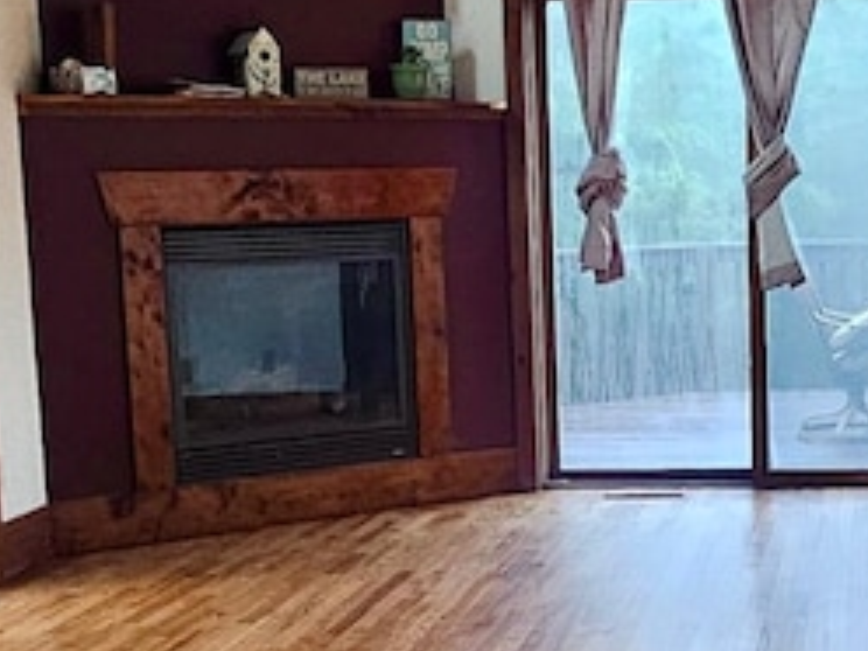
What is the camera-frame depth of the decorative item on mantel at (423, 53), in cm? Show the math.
Opposite edges: (424, 17), (424, 101)
Actual size across the line of sight: about 34.4 cm
Size in pixels = 101 - 17 = 84 px
Focal length: about 1820 px
Distance = focal length * actual size / size in pixels = 1820 * 34.4 / 84 = 745.3 cm
